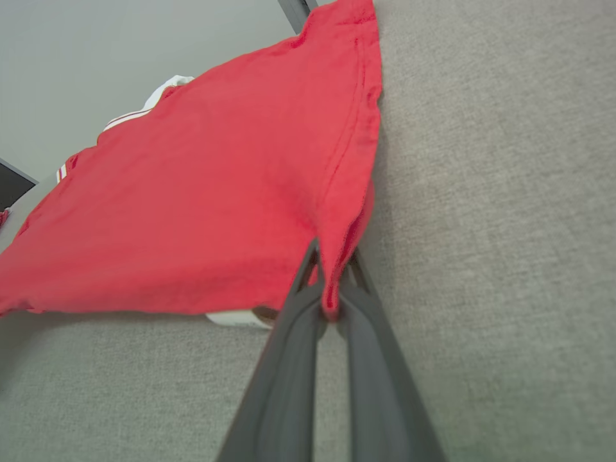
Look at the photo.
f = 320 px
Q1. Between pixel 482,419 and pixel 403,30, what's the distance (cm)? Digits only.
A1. 24.6

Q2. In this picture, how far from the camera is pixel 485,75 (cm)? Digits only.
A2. 15.7

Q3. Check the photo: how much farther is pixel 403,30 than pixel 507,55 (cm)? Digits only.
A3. 6.4

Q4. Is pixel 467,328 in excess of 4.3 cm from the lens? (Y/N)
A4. Y

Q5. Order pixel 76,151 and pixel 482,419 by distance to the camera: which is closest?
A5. pixel 482,419

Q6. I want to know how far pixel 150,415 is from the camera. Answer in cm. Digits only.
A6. 15.5

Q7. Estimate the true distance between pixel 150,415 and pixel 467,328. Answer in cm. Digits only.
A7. 15.1

